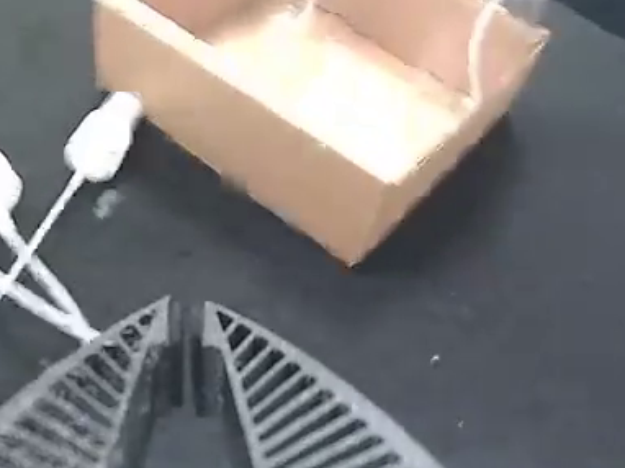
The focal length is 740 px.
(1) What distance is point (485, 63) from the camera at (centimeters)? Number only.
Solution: 38.7
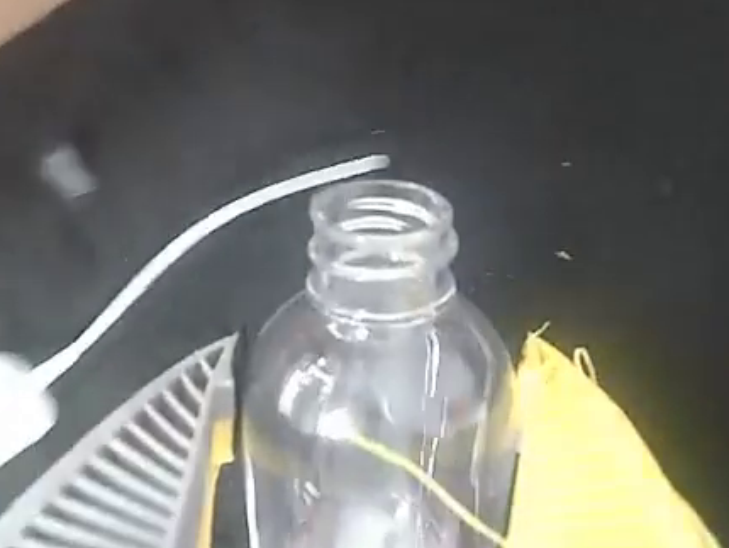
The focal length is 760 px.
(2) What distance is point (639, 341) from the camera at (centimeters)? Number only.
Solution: 19.8
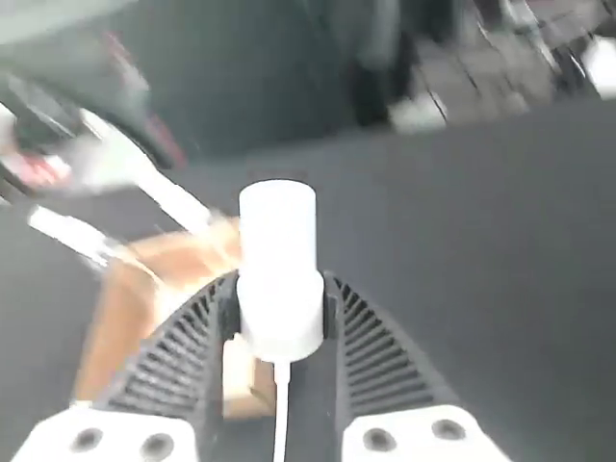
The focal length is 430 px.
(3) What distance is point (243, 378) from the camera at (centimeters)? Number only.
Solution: 34.6
